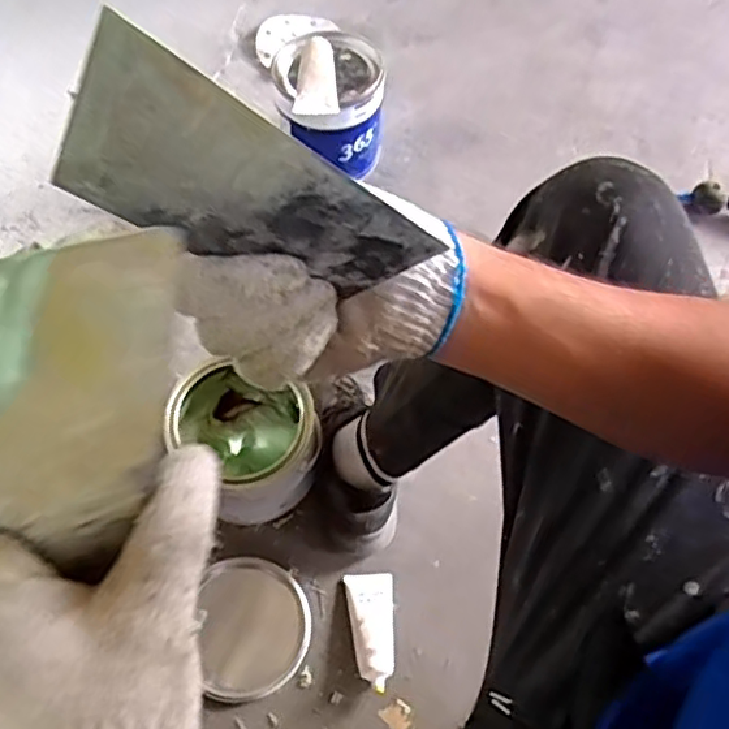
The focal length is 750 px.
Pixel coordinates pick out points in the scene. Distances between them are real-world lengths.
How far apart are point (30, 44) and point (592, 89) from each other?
952mm

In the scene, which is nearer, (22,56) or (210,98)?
(210,98)

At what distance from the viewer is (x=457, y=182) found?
114.3 cm

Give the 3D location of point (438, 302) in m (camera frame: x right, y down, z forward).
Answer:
(0.032, -0.027, 0.332)

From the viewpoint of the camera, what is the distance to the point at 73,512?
24.5cm

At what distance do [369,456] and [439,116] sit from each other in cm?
64.9

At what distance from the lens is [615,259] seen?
0.518 m

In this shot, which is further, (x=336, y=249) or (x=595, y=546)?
(x=595, y=546)

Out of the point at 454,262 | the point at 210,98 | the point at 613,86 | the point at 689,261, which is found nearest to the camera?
the point at 210,98

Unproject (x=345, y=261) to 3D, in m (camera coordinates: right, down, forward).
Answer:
(-0.007, -0.040, 0.294)

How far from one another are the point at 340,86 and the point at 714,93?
2.202ft

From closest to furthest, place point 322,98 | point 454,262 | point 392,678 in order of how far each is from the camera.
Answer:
point 454,262 → point 392,678 → point 322,98

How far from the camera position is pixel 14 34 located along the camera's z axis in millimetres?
1304

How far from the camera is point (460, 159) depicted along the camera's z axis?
3.828 feet

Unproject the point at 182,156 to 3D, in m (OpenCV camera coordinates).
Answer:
(-0.057, -0.065, 0.237)

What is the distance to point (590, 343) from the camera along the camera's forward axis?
13.96 inches

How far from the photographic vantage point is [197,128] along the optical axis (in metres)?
0.226

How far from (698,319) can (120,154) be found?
0.282 meters

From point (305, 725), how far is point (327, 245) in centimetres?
65.8

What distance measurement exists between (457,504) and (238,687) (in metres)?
0.322

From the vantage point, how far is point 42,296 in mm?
201

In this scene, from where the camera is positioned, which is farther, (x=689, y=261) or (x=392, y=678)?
(x=392, y=678)

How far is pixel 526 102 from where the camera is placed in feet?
3.940
